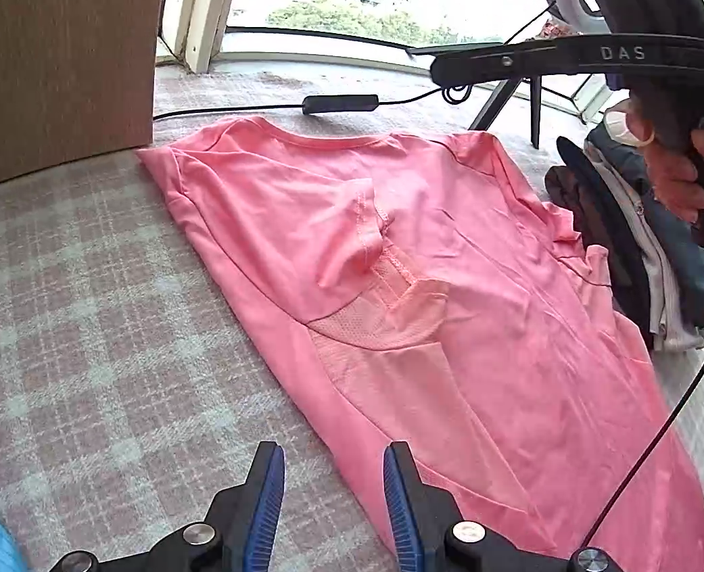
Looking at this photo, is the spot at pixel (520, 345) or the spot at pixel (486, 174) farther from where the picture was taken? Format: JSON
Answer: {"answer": "spot at pixel (486, 174)"}
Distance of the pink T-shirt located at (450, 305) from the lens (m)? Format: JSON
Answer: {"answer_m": 0.297}
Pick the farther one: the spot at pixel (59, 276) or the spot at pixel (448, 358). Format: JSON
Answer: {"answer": "spot at pixel (448, 358)"}
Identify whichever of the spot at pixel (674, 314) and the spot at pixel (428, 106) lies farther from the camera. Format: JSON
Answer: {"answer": "spot at pixel (428, 106)"}
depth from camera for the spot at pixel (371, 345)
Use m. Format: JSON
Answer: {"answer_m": 0.252}
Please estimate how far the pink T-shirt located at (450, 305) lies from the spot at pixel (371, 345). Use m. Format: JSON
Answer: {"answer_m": 0.078}
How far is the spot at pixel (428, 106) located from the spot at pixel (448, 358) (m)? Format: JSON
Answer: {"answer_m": 0.380}
